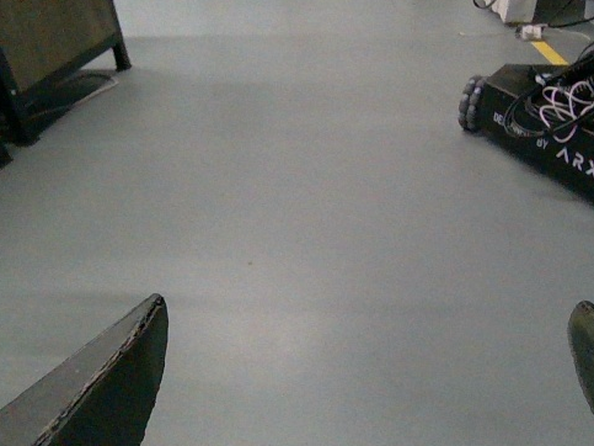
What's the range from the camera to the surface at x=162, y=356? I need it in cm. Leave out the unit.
10.1
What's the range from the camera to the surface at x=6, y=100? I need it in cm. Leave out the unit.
139.3
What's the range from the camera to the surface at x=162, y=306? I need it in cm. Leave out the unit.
9.9
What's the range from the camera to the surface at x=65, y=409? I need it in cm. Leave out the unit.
7.1
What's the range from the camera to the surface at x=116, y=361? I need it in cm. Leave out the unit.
8.1
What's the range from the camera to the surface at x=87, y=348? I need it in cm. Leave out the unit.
8.2
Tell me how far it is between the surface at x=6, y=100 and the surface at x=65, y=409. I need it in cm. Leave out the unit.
157.6
